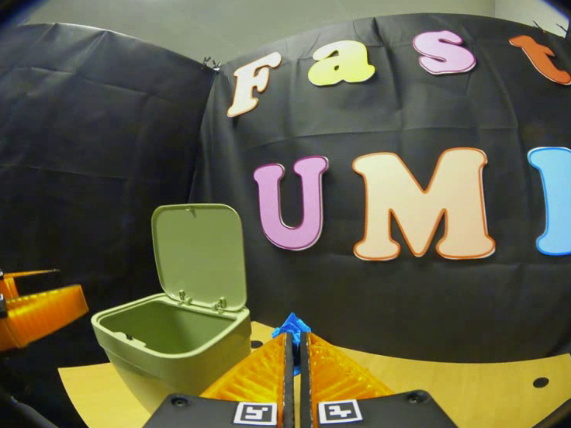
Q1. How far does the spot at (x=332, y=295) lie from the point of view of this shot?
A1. Approx. 64.2 centimeters.

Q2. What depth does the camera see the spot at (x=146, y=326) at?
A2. Approx. 37.3 centimeters.

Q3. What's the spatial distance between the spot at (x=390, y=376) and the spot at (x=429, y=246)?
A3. Approx. 37.0 centimeters.

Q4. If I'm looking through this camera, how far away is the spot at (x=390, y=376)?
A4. Approx. 42.6 centimeters.

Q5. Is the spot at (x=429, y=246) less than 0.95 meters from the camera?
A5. Yes.

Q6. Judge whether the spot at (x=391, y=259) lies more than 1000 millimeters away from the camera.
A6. No.

